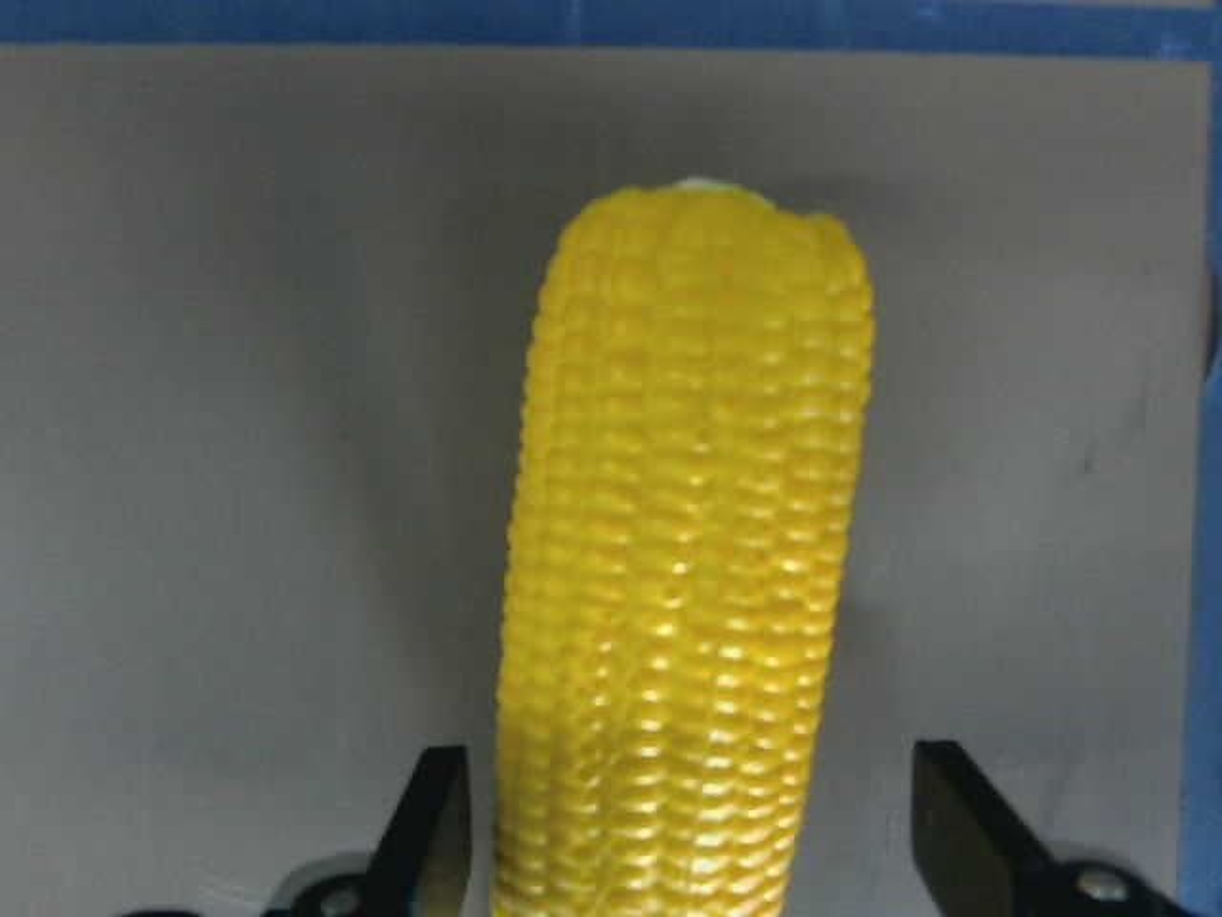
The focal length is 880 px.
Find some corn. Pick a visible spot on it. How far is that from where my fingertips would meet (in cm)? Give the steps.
Where the fingertips would meet: at (684, 779), depth ~ 16.0 cm
Corn: at (697, 363), depth ~ 11.6 cm
Ahead = object depth - fingertip depth = 11.6 - 16.0 = -4.4 cm
Right of the fingertips ~ -0.2 cm
Down from the fingertips ~ -7.1 cm
Distance = sqrt(ahead**2 + right**2 + down**2) = sqrt((-4.4)**2 + (-0.2)**2 + (-7.1)**2) = 8.4 cm
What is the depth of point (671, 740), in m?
0.12
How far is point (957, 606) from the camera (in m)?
0.17
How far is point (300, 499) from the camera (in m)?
0.16
